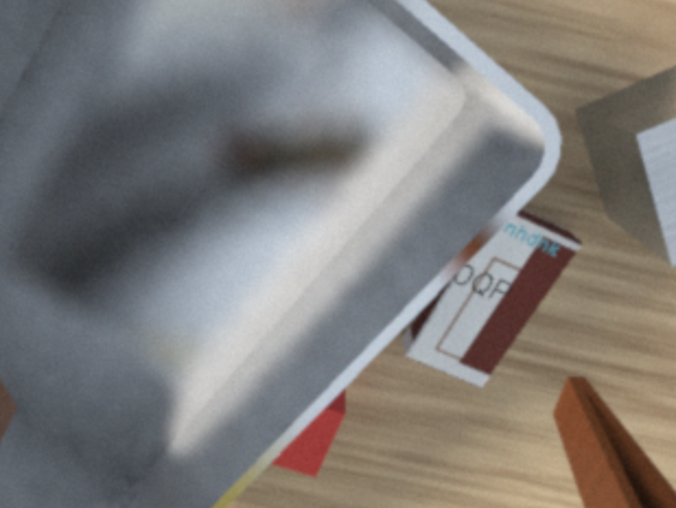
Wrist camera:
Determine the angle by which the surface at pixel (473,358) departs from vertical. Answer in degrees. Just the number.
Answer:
90
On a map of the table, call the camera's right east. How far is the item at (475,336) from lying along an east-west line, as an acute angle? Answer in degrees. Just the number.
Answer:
65
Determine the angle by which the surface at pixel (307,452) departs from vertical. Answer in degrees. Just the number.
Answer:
90
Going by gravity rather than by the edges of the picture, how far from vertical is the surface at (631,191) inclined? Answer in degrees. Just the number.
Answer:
0
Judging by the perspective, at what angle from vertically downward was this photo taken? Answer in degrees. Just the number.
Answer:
24
